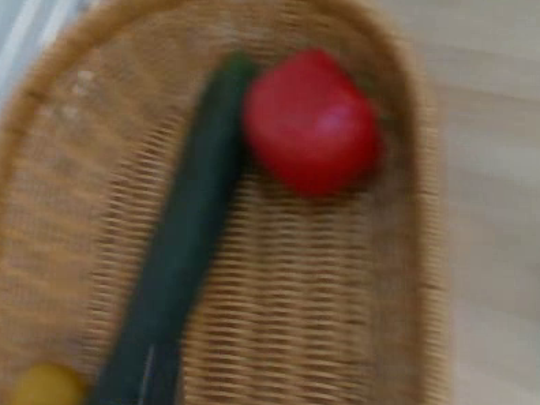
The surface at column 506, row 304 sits 43.5 cm from the camera.
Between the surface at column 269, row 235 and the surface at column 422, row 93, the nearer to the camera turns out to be the surface at column 422, row 93.
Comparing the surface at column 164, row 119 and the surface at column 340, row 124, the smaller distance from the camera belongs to the surface at column 340, row 124.
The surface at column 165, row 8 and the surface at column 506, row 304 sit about 26.1 cm from each other.
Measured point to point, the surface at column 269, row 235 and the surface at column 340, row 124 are 9.0 cm apart.
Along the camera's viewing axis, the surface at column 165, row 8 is 50.4 cm out.
